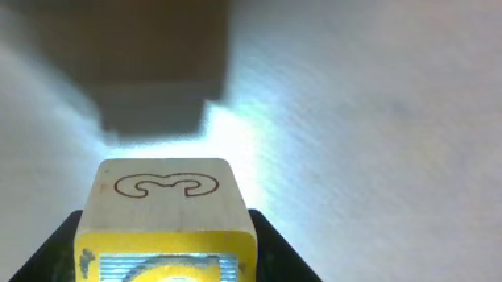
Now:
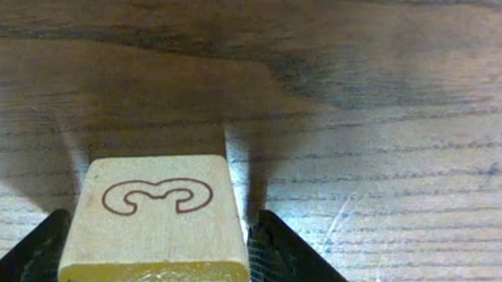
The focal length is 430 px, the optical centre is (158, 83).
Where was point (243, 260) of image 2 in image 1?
moved
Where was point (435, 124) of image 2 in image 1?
out of view
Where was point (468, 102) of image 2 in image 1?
out of view
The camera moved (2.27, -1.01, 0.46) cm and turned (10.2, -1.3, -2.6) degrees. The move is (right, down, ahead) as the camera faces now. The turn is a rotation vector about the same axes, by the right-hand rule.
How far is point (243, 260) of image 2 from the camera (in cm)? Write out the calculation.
Match in image 1: it moved, so can't triangulate
Estimated depth ≈ 6.8 cm
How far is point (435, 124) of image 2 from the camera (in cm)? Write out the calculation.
Match in image 1: out of view, so can't triangulate
Estimated depth ≈ 8.8 cm
